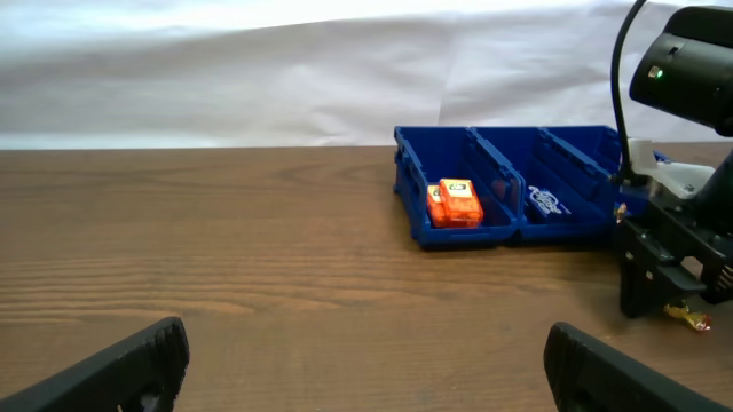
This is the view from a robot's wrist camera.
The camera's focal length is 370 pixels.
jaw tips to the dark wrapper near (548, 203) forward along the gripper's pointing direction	305 millimeters
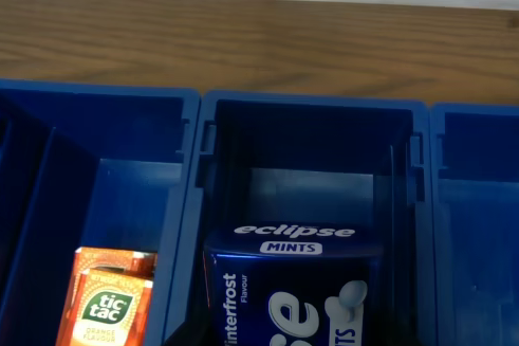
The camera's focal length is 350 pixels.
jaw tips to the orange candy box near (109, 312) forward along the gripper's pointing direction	41 millimeters
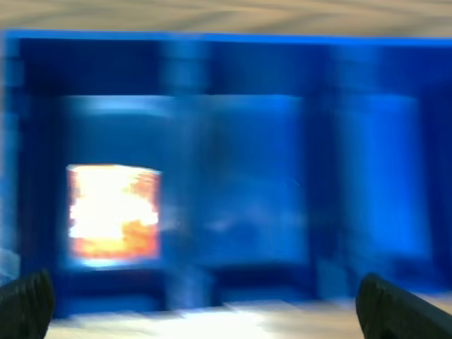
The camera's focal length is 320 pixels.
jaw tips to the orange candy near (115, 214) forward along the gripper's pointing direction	114 millimeters
